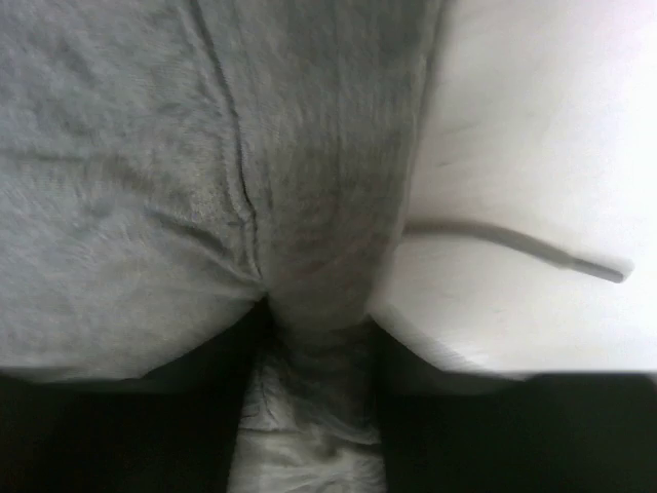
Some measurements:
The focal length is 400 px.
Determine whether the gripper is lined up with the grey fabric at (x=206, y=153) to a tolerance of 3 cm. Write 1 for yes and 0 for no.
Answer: 0
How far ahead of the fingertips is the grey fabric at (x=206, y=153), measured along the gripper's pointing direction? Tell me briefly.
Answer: About 0.9 cm along the axis.
